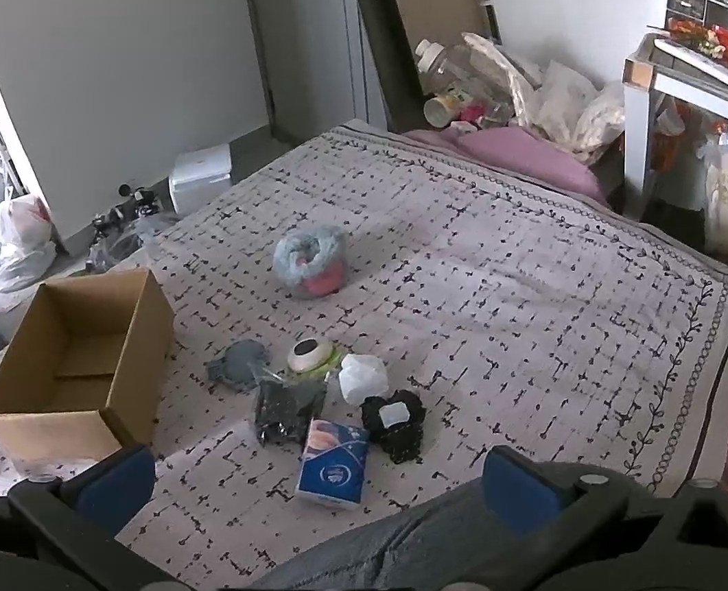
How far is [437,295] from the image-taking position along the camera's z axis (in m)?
0.571

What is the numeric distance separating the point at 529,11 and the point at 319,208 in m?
0.751

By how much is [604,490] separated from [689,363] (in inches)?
19.79

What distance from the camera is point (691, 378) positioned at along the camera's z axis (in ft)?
1.511

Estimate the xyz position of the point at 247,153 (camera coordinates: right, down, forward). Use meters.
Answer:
(-0.425, -0.531, 1.824)

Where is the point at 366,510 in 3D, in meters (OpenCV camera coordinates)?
(0.004, 0.173, 0.389)

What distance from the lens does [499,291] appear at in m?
0.562

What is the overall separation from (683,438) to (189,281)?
0.593m

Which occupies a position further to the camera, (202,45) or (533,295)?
(202,45)

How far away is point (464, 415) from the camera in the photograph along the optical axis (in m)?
0.444

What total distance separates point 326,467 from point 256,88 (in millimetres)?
1676

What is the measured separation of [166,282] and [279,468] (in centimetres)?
32.4

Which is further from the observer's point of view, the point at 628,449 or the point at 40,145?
the point at 40,145

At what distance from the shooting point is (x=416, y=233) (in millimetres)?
657

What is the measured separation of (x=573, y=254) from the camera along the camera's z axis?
23.52 inches

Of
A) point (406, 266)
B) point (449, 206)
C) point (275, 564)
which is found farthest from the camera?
point (449, 206)

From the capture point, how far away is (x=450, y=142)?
0.857 m

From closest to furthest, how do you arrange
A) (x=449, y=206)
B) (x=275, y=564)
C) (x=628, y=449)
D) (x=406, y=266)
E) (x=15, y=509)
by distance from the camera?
(x=15, y=509) → (x=275, y=564) → (x=628, y=449) → (x=406, y=266) → (x=449, y=206)

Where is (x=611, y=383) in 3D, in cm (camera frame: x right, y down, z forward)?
(24.5, 8.2, 45.7)

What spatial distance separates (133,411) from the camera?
0.420 m

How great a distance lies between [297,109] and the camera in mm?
1746

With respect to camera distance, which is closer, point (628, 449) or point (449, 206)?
point (628, 449)

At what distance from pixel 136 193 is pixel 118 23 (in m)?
0.544
